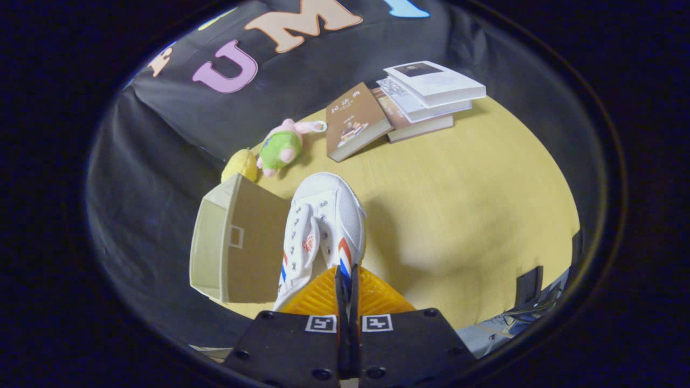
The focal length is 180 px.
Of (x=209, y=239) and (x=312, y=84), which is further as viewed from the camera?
(x=312, y=84)

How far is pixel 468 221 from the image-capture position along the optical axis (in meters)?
0.251

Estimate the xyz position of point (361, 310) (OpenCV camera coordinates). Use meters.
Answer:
(0.007, 0.070, 0.081)

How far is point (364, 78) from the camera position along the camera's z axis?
0.555 m

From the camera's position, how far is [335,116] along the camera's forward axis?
1.485 ft

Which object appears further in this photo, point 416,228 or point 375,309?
point 416,228

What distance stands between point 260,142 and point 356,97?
0.619 meters

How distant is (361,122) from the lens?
35.6 centimetres

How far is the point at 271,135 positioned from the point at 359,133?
25.4cm

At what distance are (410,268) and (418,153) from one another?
0.259m

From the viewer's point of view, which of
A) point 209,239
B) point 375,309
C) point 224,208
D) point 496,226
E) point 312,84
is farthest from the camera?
point 312,84

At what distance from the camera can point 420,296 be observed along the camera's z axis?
238 mm

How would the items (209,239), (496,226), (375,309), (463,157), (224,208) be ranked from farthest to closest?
(224,208)
(209,239)
(463,157)
(496,226)
(375,309)

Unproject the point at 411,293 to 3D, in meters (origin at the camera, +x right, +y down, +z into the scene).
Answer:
(0.105, 0.179, 0.247)

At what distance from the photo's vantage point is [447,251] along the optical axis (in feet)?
0.821

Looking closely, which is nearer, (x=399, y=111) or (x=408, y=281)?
(x=408, y=281)

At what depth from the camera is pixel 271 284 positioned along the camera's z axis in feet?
0.927

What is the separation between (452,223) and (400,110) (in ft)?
1.045

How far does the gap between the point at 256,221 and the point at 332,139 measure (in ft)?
0.914

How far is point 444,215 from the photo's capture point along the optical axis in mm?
275

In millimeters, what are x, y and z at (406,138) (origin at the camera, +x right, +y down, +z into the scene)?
(128, -160, 362)

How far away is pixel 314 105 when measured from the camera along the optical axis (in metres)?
0.673

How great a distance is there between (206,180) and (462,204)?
1.117 m
